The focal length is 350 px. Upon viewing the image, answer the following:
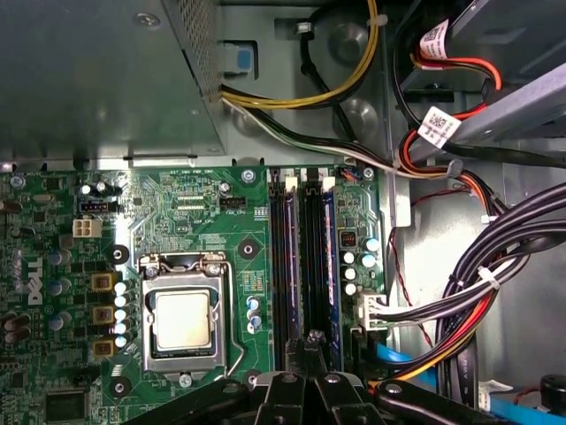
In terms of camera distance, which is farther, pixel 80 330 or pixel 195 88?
pixel 80 330

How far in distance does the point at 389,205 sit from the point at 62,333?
209 mm

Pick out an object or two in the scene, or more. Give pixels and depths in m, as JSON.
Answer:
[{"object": "processor socket", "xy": [183, 319], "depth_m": 0.197}, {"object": "ram", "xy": [332, 267], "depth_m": 0.190}, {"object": "motherboard", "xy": [185, 221], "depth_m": 0.206}, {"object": "grey power supply box", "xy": [98, 80], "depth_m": 0.111}]

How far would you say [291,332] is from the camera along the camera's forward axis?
0.657ft

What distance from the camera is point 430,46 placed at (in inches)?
6.44

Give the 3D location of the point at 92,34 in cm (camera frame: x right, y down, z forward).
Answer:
(-4.8, -4.5, 8.6)

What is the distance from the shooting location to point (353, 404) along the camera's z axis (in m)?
0.093

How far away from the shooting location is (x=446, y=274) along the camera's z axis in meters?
0.232

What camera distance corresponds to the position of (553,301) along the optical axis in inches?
9.37

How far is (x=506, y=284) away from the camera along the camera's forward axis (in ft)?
0.771

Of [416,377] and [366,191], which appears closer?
[416,377]

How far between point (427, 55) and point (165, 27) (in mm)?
134

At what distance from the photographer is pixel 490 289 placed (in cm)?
15.7

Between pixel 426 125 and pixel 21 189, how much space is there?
0.724 feet

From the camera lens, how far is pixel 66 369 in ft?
0.642

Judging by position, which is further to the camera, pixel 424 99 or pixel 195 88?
pixel 424 99

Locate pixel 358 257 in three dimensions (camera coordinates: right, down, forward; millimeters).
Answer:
(45, 24, 209)

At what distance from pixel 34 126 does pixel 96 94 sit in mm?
53
